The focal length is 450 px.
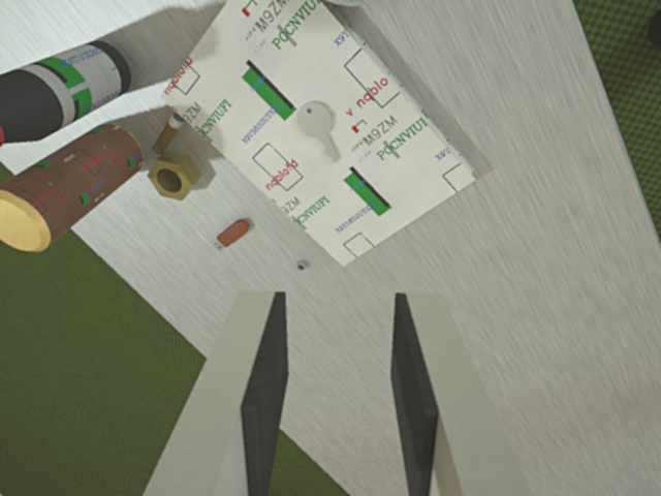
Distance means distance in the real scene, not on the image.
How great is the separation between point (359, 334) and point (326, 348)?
52mm

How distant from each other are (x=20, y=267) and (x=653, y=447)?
6.808 ft

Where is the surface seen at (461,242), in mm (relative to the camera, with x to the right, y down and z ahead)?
(118, -5, 407)

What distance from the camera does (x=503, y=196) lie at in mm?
372

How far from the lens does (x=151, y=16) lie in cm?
34.8

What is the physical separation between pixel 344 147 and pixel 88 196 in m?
0.209

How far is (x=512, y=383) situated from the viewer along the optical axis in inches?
19.74

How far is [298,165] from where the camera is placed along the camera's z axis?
1.243 feet

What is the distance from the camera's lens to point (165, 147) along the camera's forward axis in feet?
1.340

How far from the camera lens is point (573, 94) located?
12.41 inches

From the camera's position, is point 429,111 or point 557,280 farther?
point 557,280

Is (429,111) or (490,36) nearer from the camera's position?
(490,36)

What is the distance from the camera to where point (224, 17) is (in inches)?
12.63

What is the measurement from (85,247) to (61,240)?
0.094 meters

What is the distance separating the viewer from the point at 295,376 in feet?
1.913

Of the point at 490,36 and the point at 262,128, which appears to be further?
the point at 262,128

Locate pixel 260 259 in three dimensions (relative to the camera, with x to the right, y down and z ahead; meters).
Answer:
(-0.073, 0.013, 0.475)
